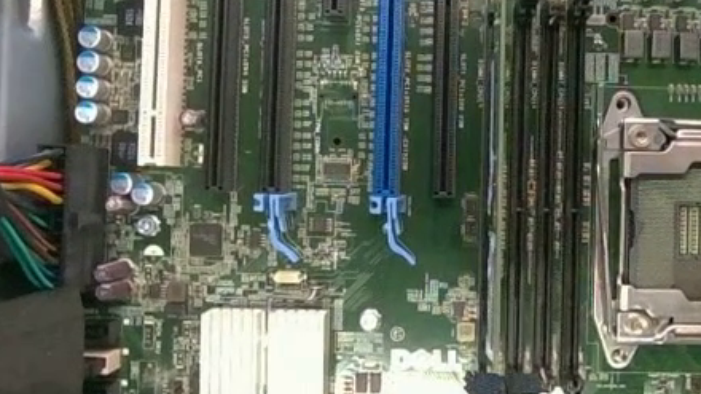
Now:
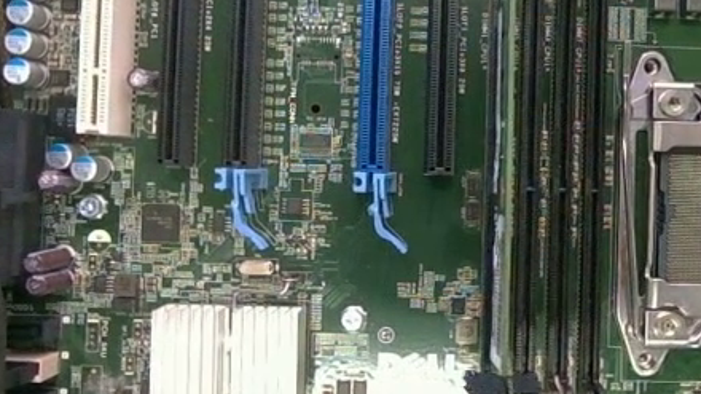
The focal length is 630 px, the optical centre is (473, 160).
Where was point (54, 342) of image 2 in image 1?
[116, 340]
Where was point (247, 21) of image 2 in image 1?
[279, 68]
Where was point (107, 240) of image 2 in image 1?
[160, 253]
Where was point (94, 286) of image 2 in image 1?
[150, 293]
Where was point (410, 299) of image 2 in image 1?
[418, 303]
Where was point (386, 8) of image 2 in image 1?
[396, 57]
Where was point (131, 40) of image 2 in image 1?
[181, 85]
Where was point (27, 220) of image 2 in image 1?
[96, 238]
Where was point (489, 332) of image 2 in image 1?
[485, 331]
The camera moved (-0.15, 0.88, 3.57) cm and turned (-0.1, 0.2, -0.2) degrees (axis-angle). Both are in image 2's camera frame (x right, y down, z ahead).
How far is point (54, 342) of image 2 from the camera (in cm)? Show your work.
Match in image 1: (116, 340)
Lens distortion: small
Corrected for the turn = (116, 340) rotated by (0.1, -0.2, 0.2) degrees = (113, 338)
Disparity in x = 113 − 54 = 59 px
Pixels from centre = 113 − 473 = -360 px
Depth = (focal length × move right − pixels from centre × move ahead) ÷ disparity = (630 × (-0.15) − (-360) × 3.57) ÷ 59 = (-94.5 − (-1285.2)) ÷ 59 = 1190.7 ÷ 59 = 20.2 cm
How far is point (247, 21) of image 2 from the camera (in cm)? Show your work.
Match in image 1: (279, 68)
Lens distortion: small
Corrected for the turn = (279, 68) rotated by (0.1, -0.2, 0.2) degrees = (277, 66)
Disparity in y = 66 − 21 = 45 px
Pixels from centre = 66 − 160 = -94 px
Depth = (focal length × move down − pixels from centre × move ahead) ÷ disparity = (630 × 0.88 − (-94) × 3.57) ÷ 45 = (554.4 − (-335.58)) ÷ 45 = 889.98 ÷ 45 = 19.8 cm
